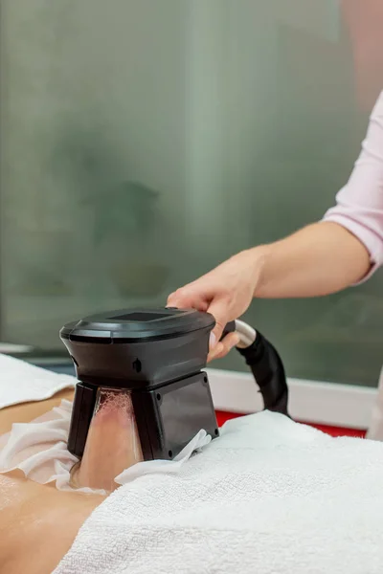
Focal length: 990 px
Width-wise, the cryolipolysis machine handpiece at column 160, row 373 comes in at 17.2 centimeters.
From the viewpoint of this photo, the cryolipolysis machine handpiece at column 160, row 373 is 113.4 centimeters away.
